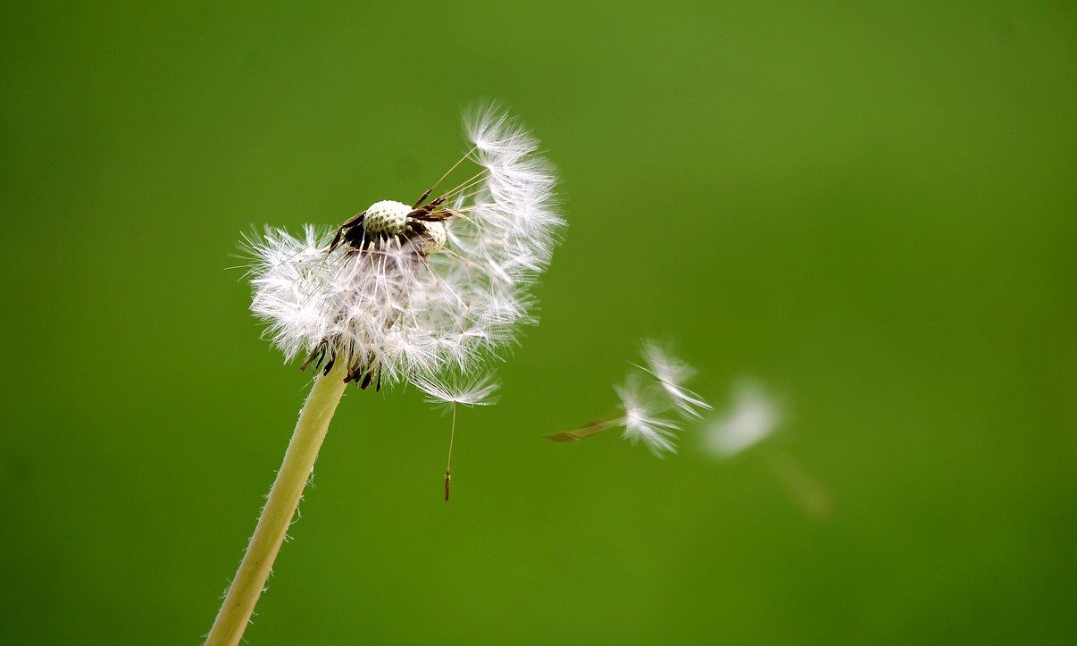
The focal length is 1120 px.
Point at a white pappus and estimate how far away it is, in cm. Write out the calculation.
Pixel: (417, 269)
Endpoints: (277, 345), (553, 194)
Size in pixels = sqrt((553 - 277)^2 + (345 - 194)^2) = 315 px
True size ≈ 3.6 cm
Distance from the camera = focal length * true size / size in pixels = 1120 * 3.6 / 315 = 12.8 cm
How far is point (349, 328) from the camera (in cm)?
12.0
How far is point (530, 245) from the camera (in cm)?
13.6
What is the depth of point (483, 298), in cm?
13.2
